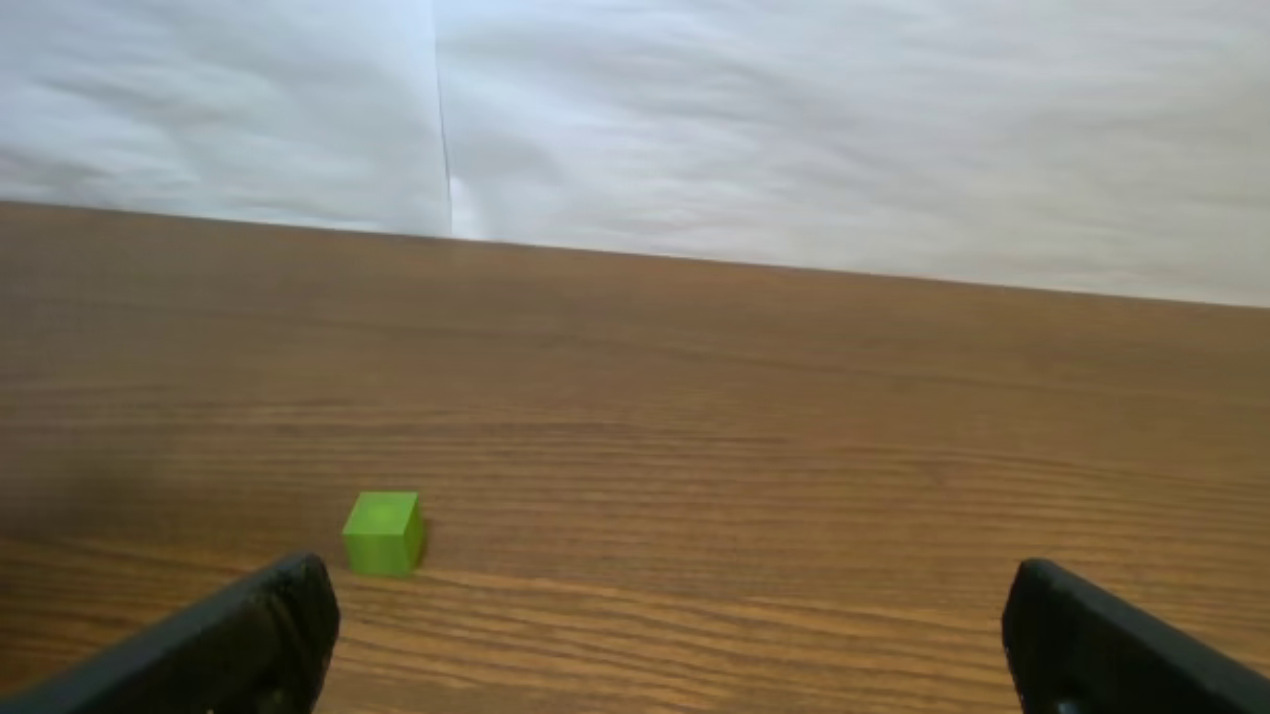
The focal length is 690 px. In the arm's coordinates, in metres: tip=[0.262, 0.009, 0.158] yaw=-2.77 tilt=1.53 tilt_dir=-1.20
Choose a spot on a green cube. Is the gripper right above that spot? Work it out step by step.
Green cube: pixel (386, 532)
Spot straight below the gripper: below the image
Offset right in the image ≈ -0.118 m
Offset up in the image ≈ 0.152 m
Image right, in the arm's axes = (cos(yaw), sin(yaw)) = (cos(-2.77), sin(-2.77)) = (-0.932, -0.363)
Image up, in the arm's axes = (-sin(yaw), cos(yaw)) = (0.363, -0.932)
Move = offset right · image right + offset up · image up = -0.118 · (-0.932, -0.363) + 0.152 · (0.363, -0.932) = (0.165, -0.099) m
Goal = tip + move = (0.262, 0.009) + (0.165, -0.099) = (0.427, -0.090) m
Length of the move = √(0.165² + (-0.099)²) = 0.192 m
Lined up (within 0.02 m)? 0.192 ≥ 0.02, so no
